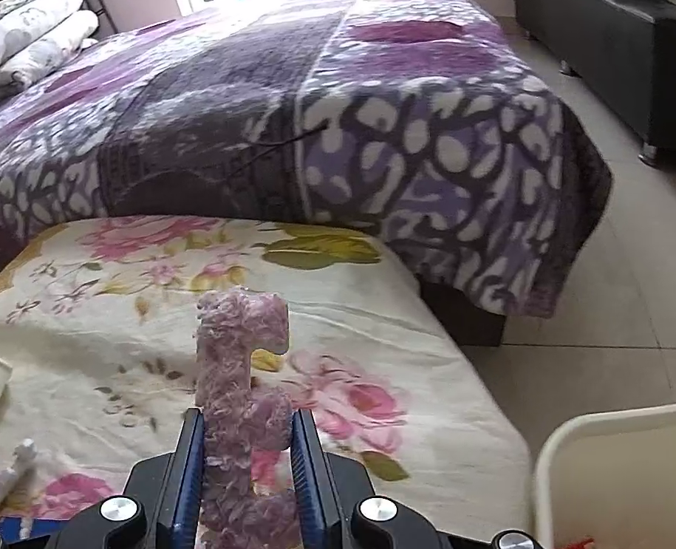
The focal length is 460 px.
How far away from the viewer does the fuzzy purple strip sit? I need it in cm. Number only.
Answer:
11.2
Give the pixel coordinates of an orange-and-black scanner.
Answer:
Orange-and-black scanner not found.
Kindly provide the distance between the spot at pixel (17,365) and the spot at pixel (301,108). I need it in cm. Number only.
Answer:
38.4
